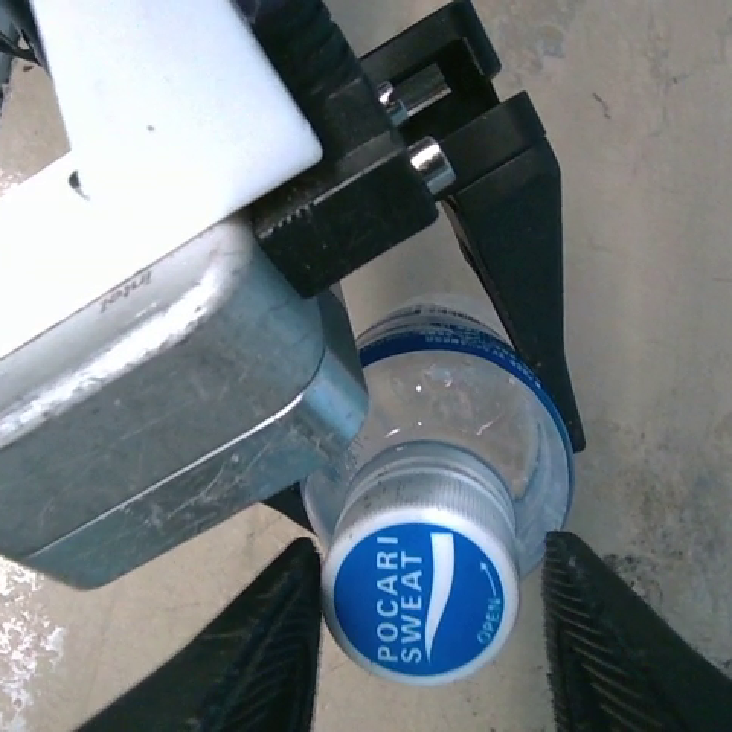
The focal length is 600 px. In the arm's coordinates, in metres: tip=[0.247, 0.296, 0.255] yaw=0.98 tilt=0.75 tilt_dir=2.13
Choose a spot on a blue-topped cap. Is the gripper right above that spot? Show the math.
Blue-topped cap: at (421, 600)
Going straight down, the gripper lands at: (434, 566)
Error right in the picture ≈ -0.005 m
Error up in the picture ≈ -0.003 m
Picture right, in the arm's axes = (cos(yaw), sin(yaw)) = (cos(0.98), sin(0.98)) = (0.557, 0.830)
Picture up, in the arm's axes = (-sin(yaw), cos(yaw)) = (-0.830, 0.557)
Move = error right × picture right + error up × picture up = -0.005 × (0.557, 0.830) + (-0.003) × (-0.830, 0.557) = (0.000, -0.006) m
New position = tip + move = (0.247, 0.296) + (0.000, -0.006) = (0.247, 0.290) m
Length of the move = √(0.000² + (-0.006)²) = 0.006 m
Lined up (within 0.02 m)? 0.006 < 0.02, so yes
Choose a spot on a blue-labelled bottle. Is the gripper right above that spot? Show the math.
Blue-labelled bottle: at (464, 412)
Going straight down, the gripper lands at: (434, 566)
Error right in the picture ≈ 0.013 m
Error up in the picture ≈ 0.027 m
Picture right, in the arm's axes = (cos(yaw), sin(yaw)) = (cos(0.98), sin(0.98)) = (0.557, 0.830)
Picture up, in the arm's axes = (-sin(yaw), cos(yaw)) = (-0.830, 0.557)
Move = error right × picture right + error up × picture up = 0.013 × (0.557, 0.830) + 0.027 × (-0.830, 0.557) = (-0.015, 0.026) m
New position = tip + move = (0.247, 0.296) + (-0.015, 0.026) = (0.232, 0.322) m
Length of the move = √((-0.015)² + 0.026²) = 0.030 m
Lined up (within 0.02 m)? 0.030 ≥ 0.02, so no
